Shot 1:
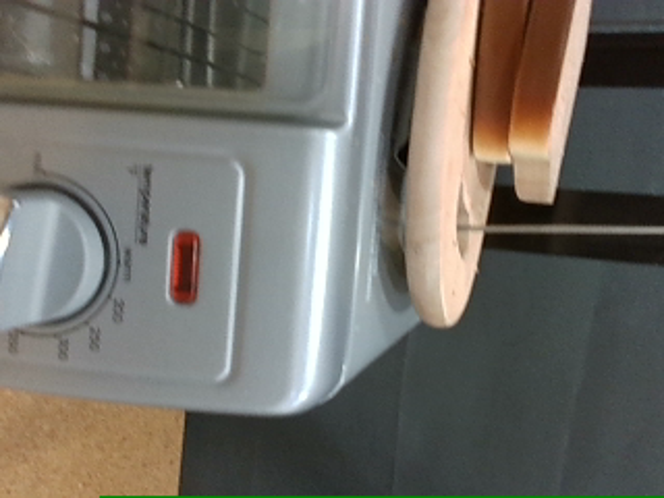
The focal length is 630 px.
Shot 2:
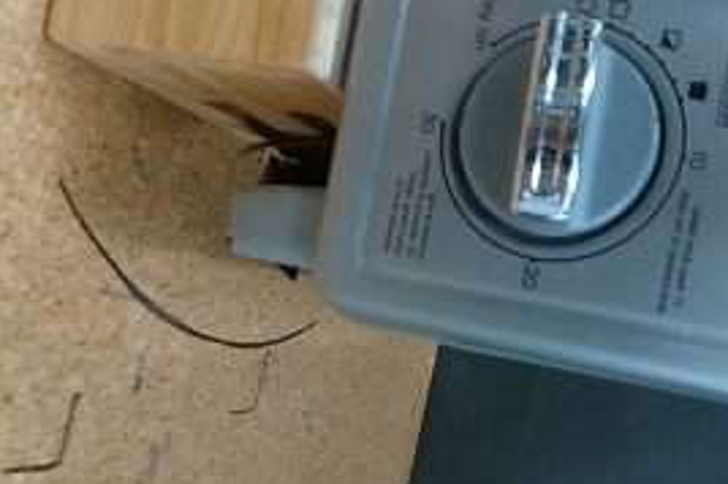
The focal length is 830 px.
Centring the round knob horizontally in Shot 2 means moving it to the left.
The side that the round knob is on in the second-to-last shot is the left.
